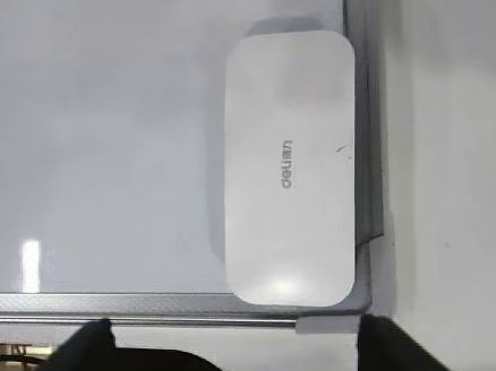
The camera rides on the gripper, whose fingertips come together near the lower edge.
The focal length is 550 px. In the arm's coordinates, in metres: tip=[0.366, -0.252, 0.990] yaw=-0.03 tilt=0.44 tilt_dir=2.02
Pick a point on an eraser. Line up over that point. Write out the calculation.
Eraser: pixel (290, 170)
Where the gripper would land: (291, 281)
Error right in the picture ≈ 0.000 m
Error up in the picture ≈ 0.051 m
Picture right, in the arm's axes = (cos(yaw), sin(yaw)) = (cos(-0.03), sin(-0.03)) = (1.000, -0.030)
Picture up, in the arm's axes = (-sin(yaw), cos(yaw)) = (0.030, 1.000)
Move = error right × picture right + error up × picture up = 0.000 × (1.000, -0.030) + 0.051 × (0.030, 1.000) = (0.002, 0.051) m
New position = tip + move = (0.366, -0.252) + (0.002, 0.051) = (0.368, -0.201) m
Distance to move = √(0.002² + 0.051²) = 0.051 m
Lined up already (within 0.02 m)? 0.051 ≥ 0.02, so no
